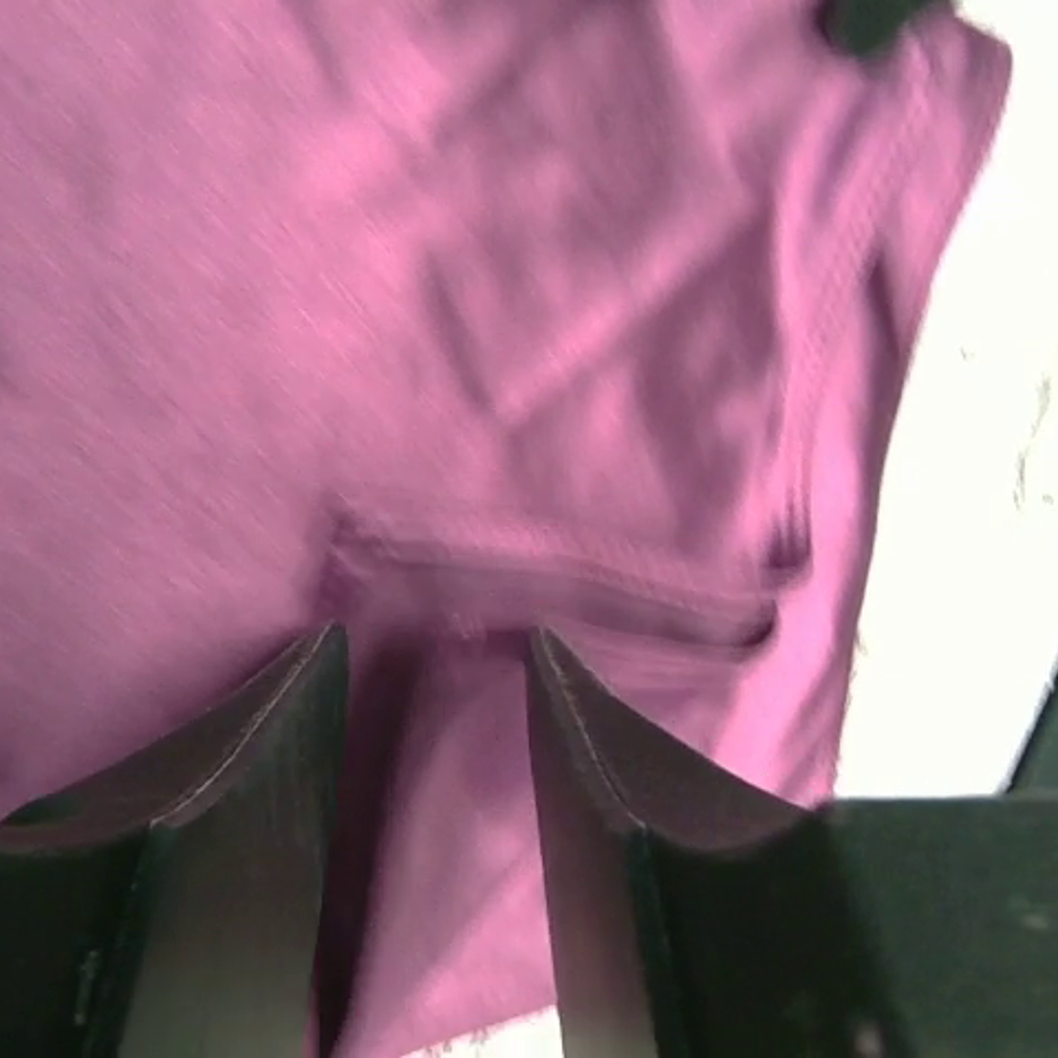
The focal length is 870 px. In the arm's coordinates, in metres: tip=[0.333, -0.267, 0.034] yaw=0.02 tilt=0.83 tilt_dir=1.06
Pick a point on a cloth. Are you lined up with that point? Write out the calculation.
Cloth: pixel (199, 329)
Spot straight below the gripper: (394, 627)
Gap right in the image ≈ -0.034 m
Gap up in the image ≈ 0.054 m
Image right, in the arm's axes = (cos(yaw), sin(yaw)) = (cos(0.02), sin(0.02)) = (1.000, 0.020)
Image up, in the arm's axes = (-sin(yaw), cos(yaw)) = (-0.020, 1.000)
Move = gap right × image right + gap up × image up = -0.034 × (1.000, 0.020) + 0.054 × (-0.020, 1.000) = (-0.035, 0.053) m
Goal = tip + move = (0.333, -0.267) + (-0.035, 0.053) = (0.298, -0.214) m
Distance to move = √((-0.035)² + 0.053²) = 0.064 m
Lined up (within 0.02 m)? 0.064 ≥ 0.02, so no
